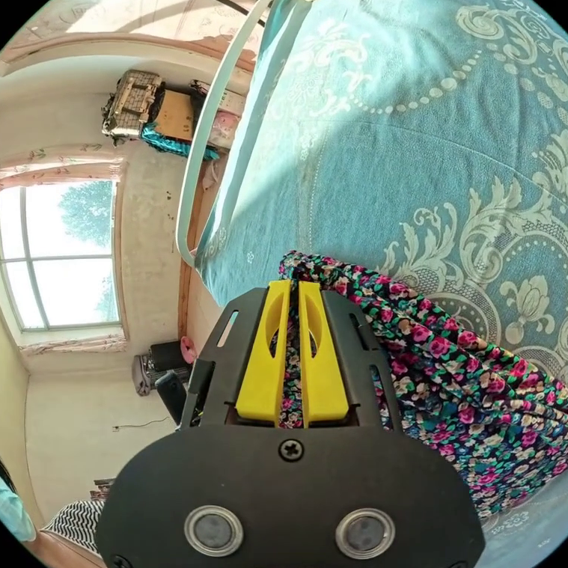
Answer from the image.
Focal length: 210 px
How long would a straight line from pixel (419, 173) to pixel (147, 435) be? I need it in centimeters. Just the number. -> 372.8
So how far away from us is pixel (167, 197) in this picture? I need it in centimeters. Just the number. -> 213.3
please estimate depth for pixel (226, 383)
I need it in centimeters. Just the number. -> 6.5
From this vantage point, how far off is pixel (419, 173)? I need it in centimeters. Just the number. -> 15.6
